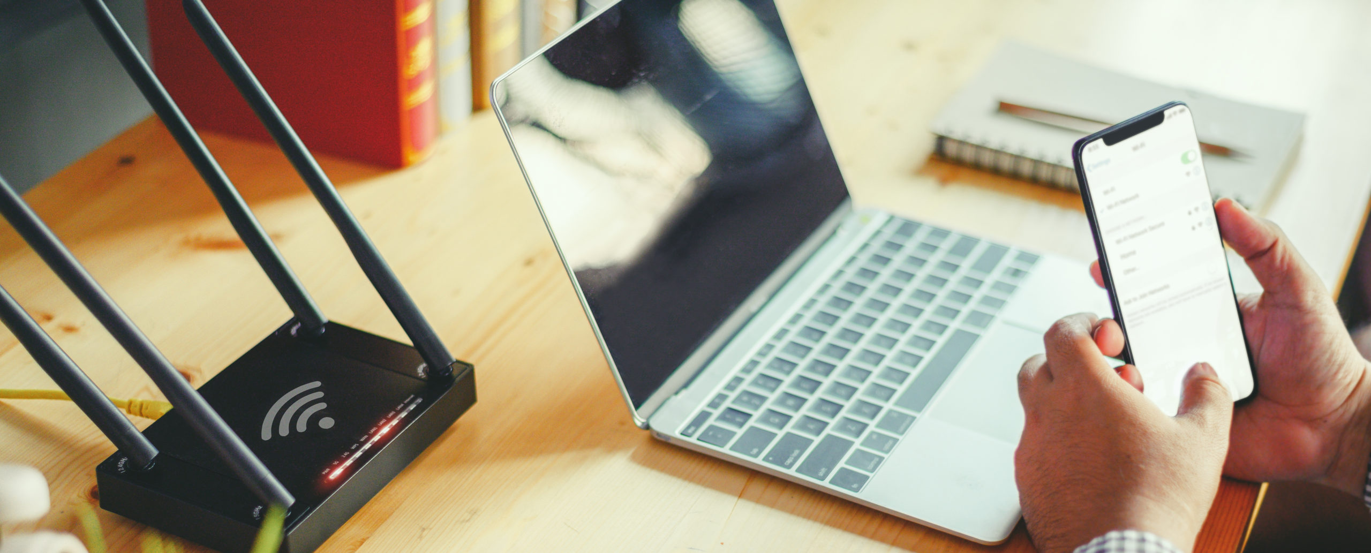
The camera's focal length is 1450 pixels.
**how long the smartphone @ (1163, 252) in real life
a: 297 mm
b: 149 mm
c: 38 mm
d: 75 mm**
b

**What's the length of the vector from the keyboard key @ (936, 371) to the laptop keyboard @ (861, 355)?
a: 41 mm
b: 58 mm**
a

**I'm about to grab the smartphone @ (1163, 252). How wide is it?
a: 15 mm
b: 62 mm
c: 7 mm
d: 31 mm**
b

